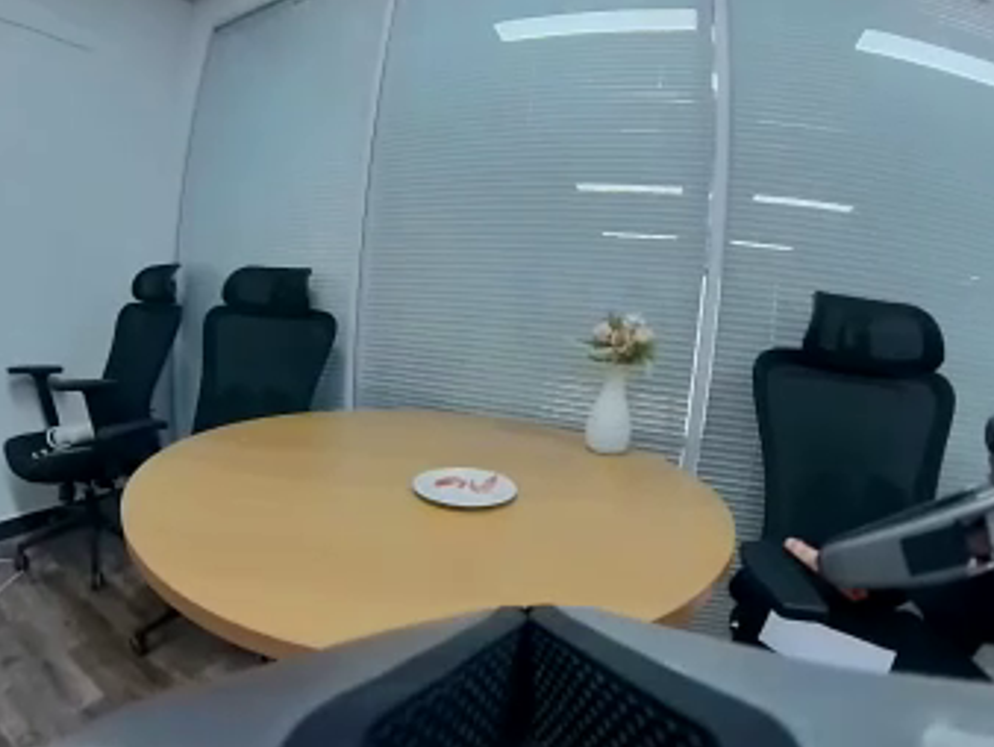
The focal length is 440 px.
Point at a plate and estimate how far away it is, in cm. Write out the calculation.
Position in the image: (466, 486)
Edge pixels: (413, 489), (516, 489)
Apparent span = 516 − 413 = 103 px
Actual span ≈ 15.2 cm
Distance from the camera = focal length × actual span / apparent span = 440 × 15.2 / 103 = 64.9 cm
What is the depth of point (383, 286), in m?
1.364
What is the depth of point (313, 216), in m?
1.425
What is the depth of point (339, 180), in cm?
137.9
